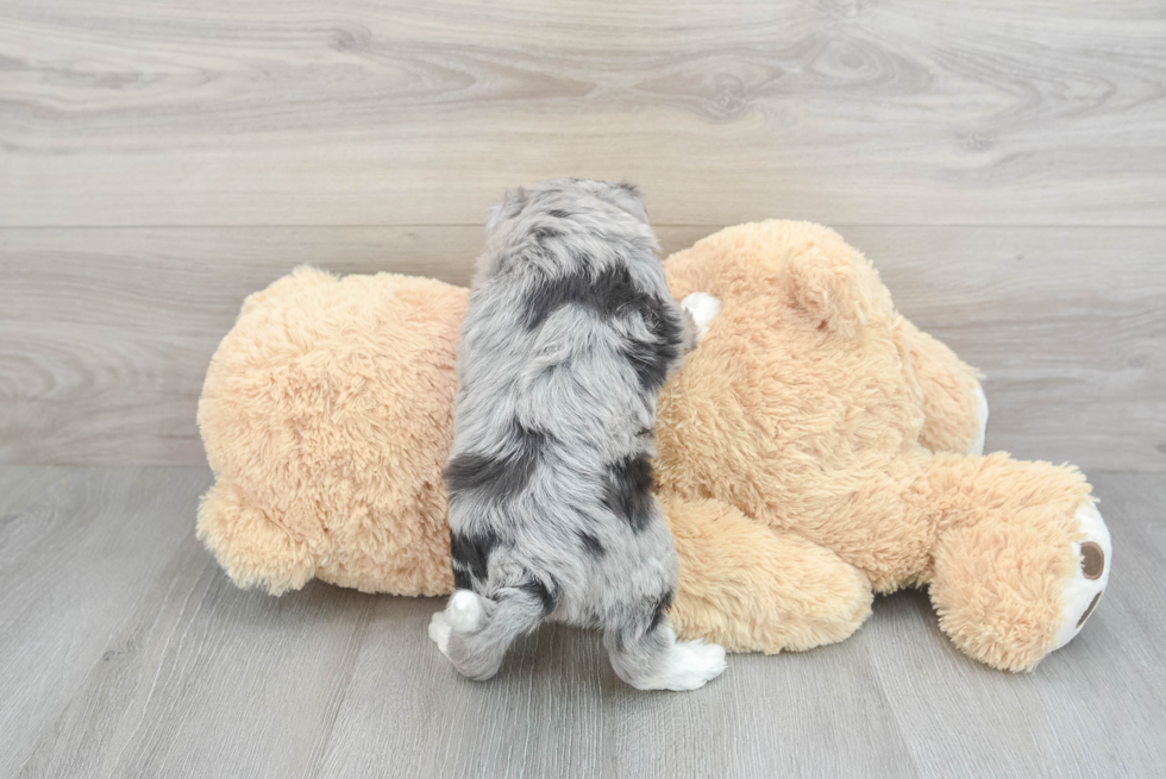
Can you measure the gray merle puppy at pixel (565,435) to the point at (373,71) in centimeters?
about 36.1 centimeters
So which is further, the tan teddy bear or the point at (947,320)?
the point at (947,320)
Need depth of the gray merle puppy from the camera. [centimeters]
about 65.8 centimeters
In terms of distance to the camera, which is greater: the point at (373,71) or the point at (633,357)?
the point at (373,71)
